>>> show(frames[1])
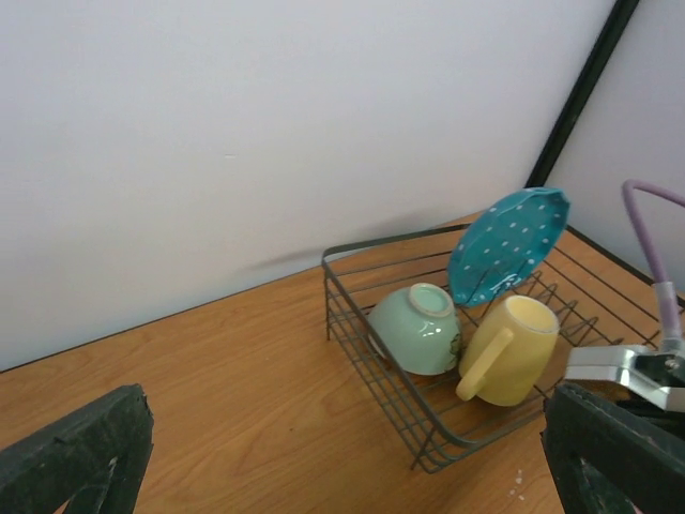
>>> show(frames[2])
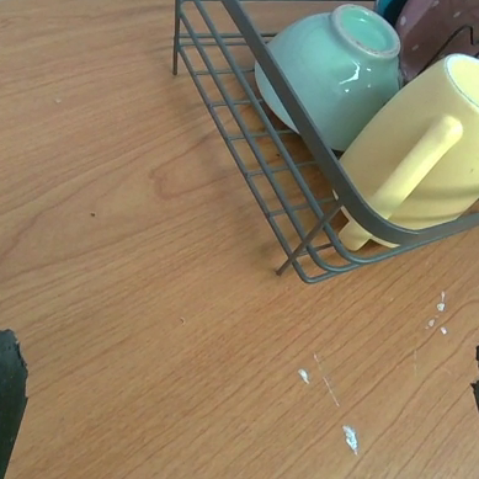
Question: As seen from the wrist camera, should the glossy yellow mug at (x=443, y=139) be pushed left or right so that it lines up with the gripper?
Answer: left

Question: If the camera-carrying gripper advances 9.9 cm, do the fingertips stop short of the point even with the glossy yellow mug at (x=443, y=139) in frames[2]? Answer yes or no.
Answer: yes

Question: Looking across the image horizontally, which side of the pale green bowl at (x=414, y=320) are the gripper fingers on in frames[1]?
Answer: left

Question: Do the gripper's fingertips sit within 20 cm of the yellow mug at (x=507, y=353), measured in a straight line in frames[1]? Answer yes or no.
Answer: no

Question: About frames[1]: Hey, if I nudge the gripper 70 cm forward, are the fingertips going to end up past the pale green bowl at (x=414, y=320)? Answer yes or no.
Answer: yes

